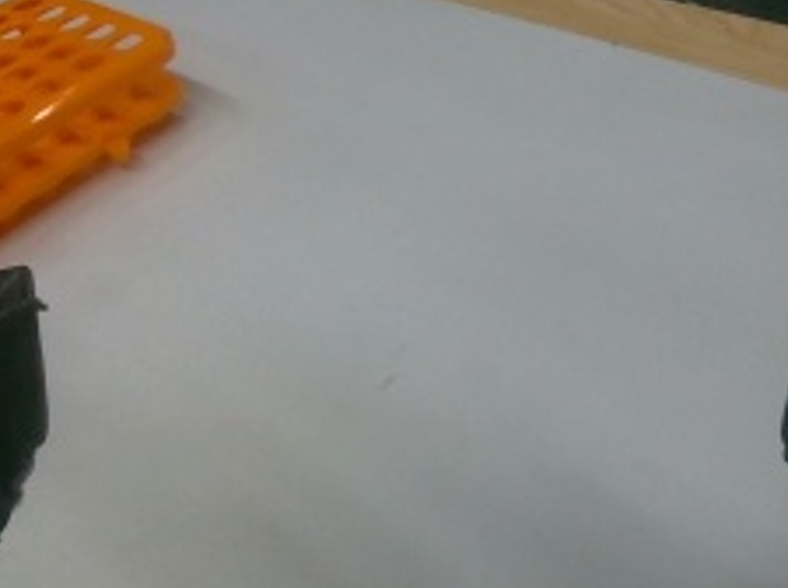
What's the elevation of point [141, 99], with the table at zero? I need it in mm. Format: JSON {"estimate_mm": 20}
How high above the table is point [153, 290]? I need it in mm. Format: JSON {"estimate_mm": 0}
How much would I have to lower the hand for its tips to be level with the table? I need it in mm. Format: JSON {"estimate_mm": 133}
